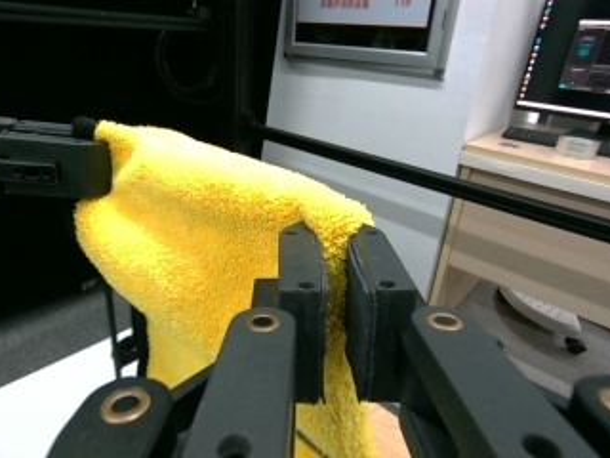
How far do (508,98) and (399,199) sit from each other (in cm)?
51.4

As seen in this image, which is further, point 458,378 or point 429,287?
point 429,287

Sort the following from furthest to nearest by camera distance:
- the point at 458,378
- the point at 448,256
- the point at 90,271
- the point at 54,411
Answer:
the point at 90,271 > the point at 448,256 > the point at 54,411 > the point at 458,378

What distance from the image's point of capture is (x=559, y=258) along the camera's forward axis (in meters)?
1.22

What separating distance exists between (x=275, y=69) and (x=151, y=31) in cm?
51.4

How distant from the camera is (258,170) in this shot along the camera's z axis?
0.13 meters

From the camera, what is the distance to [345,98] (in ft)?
4.84

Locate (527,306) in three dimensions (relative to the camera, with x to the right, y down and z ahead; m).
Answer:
(0.868, 0.302, 1.645)

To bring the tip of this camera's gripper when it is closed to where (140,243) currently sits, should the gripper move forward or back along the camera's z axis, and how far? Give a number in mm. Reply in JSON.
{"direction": "forward", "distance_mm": 54}

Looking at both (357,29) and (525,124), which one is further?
(525,124)

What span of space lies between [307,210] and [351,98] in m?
1.43

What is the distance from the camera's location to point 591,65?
135.1cm

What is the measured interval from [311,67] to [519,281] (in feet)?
3.35

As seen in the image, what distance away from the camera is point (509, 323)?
5.550ft

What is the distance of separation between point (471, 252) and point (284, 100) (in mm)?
911

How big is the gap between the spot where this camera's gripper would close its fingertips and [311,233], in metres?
0.01

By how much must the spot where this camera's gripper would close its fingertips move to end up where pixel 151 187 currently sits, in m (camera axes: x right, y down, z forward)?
(-0.066, -0.023, 0.050)

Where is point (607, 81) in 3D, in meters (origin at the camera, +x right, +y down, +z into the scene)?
(0.956, -0.468, 1.336)

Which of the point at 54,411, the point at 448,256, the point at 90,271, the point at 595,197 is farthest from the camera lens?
the point at 90,271

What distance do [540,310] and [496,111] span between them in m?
0.78

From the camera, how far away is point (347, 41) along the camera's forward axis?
4.577 feet

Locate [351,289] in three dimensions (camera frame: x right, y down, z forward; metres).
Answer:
(0.010, 0.013, 0.091)

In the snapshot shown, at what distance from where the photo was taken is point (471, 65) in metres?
1.19

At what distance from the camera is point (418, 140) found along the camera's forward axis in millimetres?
1344

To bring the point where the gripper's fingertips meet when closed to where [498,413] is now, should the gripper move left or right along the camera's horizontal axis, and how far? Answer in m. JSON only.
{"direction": "right", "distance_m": 0.018}

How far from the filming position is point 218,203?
0.14 metres
